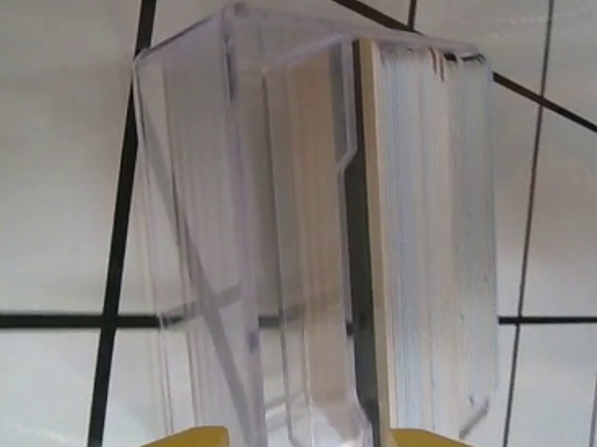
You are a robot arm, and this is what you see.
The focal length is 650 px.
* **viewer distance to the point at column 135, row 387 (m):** 0.157
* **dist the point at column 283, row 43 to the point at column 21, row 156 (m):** 0.079
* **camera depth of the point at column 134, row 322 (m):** 0.156
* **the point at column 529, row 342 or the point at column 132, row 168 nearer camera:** point at column 132, row 168
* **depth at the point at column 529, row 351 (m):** 0.298
